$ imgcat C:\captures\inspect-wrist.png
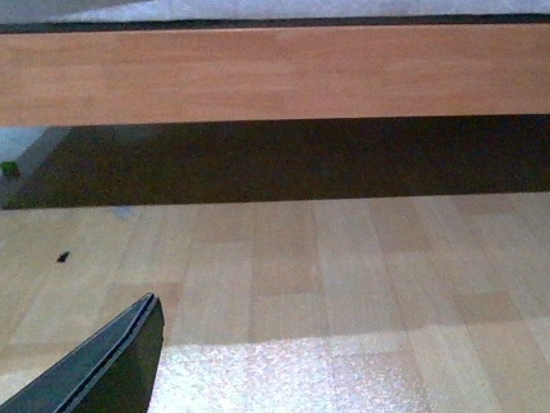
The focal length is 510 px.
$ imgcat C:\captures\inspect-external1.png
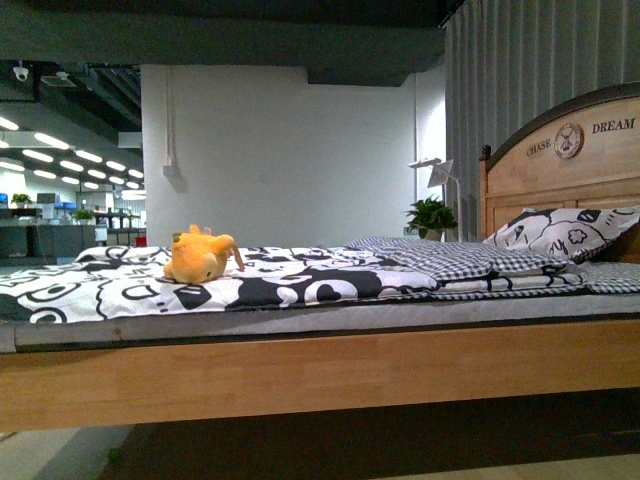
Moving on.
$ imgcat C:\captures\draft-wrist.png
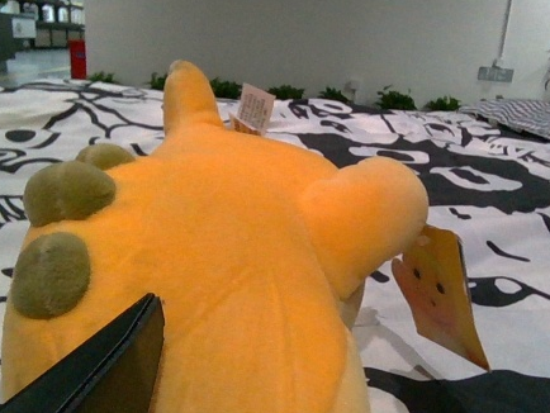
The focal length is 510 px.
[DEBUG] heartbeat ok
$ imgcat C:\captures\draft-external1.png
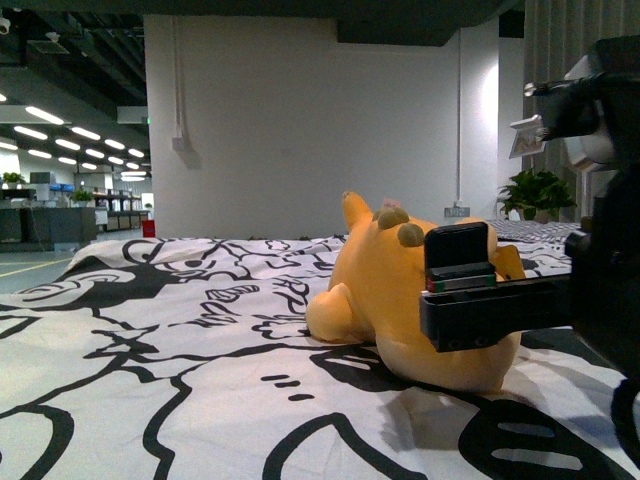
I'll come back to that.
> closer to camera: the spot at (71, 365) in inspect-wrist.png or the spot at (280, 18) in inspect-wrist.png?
The spot at (71, 365) in inspect-wrist.png.
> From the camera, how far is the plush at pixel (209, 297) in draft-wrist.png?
12.5 cm.
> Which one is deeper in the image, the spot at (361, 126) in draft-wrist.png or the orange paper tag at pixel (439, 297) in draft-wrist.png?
The spot at (361, 126) in draft-wrist.png.
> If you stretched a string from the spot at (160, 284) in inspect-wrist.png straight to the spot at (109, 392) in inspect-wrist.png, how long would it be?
89.0 cm.
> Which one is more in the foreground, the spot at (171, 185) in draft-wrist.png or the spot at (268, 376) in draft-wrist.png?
The spot at (268, 376) in draft-wrist.png.
